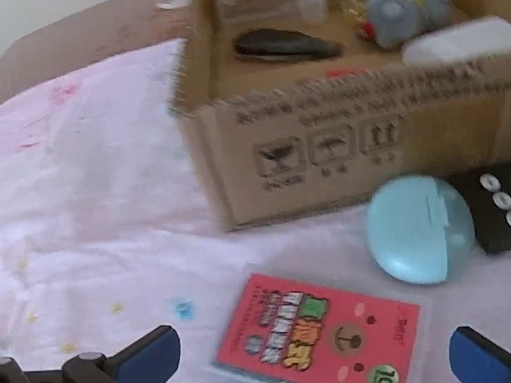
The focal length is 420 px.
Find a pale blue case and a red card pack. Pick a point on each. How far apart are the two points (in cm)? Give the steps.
Pale blue case: at (421, 236), depth ≈ 17.8 cm
Red card pack: at (320, 342), depth ≈ 16.3 cm
Gap in the image plane ≈ 6.1 cm
Depth gap = 17.8 - 16.3 = 1.5 cm
Distance = √(gap in the image plane² + depth gap²) = √(6.1² + 1.5²) = 6.3 cm
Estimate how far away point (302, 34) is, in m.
0.298
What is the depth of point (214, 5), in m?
0.317
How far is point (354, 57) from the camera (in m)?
0.287
